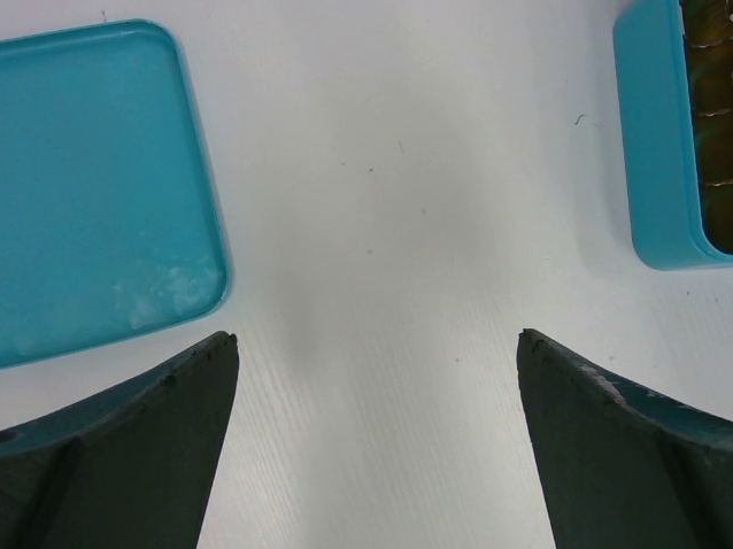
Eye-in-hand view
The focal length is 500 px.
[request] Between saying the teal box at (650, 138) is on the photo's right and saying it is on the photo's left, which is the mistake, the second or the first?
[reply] the second
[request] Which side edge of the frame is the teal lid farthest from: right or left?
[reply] right
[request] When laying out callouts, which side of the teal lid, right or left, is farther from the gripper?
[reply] left
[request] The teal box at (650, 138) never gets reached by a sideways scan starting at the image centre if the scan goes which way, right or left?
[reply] left
